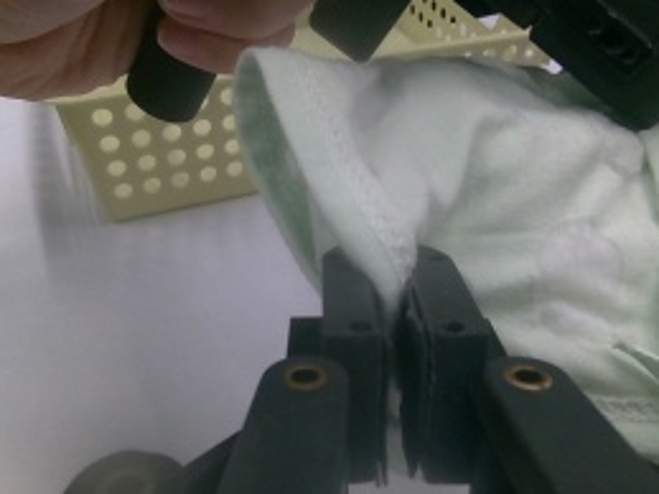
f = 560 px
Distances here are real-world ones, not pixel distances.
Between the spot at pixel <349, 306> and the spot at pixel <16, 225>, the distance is 28.2 cm.
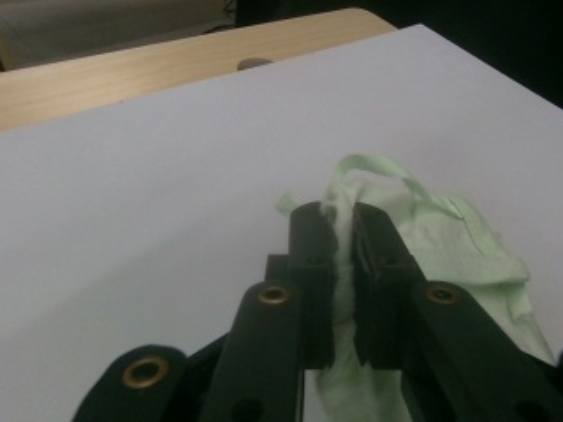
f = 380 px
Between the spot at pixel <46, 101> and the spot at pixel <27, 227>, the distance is 14.5 cm.
